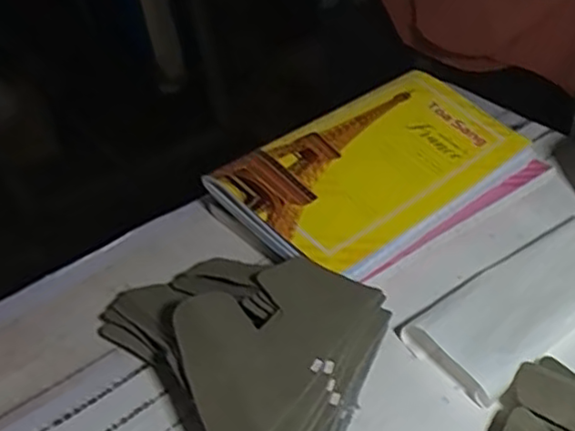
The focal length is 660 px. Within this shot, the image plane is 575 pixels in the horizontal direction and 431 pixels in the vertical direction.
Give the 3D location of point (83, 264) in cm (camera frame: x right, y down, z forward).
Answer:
(-16.5, 4.1, 58.0)

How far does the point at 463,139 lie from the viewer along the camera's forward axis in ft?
1.938

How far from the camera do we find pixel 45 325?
533 mm

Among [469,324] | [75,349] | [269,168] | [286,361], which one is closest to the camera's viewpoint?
[286,361]

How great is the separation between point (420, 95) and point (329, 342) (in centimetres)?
31.1

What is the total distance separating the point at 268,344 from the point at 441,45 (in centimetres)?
75.8

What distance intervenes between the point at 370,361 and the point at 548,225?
0.724 feet

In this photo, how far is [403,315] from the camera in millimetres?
491

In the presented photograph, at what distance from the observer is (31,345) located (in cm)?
51.9

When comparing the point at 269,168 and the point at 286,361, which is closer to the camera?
the point at 286,361

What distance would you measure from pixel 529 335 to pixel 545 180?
0.186 meters

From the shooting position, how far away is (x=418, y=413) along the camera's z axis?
430mm

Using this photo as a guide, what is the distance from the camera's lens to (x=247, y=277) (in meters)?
0.494

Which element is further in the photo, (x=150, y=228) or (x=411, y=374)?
(x=150, y=228)

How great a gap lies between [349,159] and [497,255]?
0.500 ft

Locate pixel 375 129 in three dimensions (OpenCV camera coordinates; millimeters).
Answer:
(81, -79, 599)

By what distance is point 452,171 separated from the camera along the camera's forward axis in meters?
0.563

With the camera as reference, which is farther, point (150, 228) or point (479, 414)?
point (150, 228)

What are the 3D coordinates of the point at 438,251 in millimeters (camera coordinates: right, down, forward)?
(122, 29, 521)

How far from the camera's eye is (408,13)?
108.5 centimetres

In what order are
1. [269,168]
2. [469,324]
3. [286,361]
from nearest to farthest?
[286,361] → [469,324] → [269,168]

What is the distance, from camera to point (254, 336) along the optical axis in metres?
0.429

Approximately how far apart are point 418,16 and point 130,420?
833 millimetres
